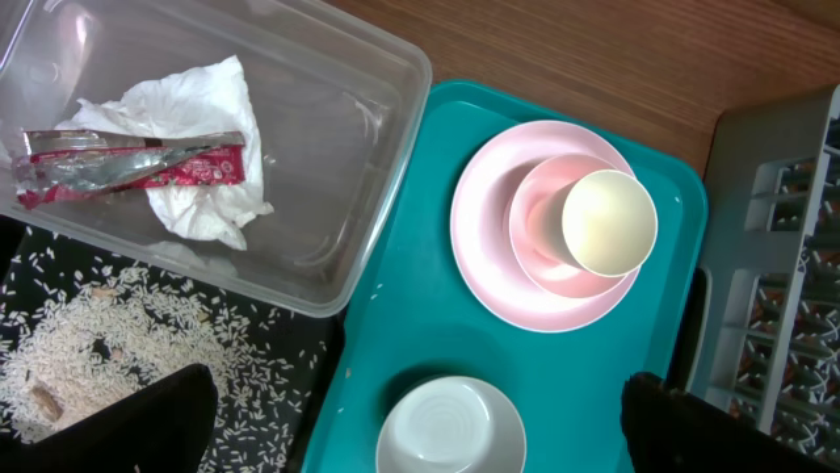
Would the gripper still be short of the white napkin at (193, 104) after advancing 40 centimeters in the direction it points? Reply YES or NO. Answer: NO
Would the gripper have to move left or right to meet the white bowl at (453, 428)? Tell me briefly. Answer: The white bowl at (453, 428) lies to the gripper's right.
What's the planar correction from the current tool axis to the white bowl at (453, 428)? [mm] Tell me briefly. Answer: It's 28 millimeters to the right and 243 millimeters down.
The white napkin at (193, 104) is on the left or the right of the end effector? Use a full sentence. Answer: Measured against the claw, the white napkin at (193, 104) lies left.
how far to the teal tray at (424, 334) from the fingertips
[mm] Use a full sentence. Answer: The gap between the jaw tips and the teal tray at (424, 334) is about 284 millimeters.
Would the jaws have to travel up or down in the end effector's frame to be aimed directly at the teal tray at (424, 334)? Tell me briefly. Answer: Shift down.
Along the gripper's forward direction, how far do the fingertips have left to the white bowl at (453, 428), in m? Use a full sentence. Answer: Along where the gripper points, the separation between its tips and the white bowl at (453, 428) is 0.191 meters.
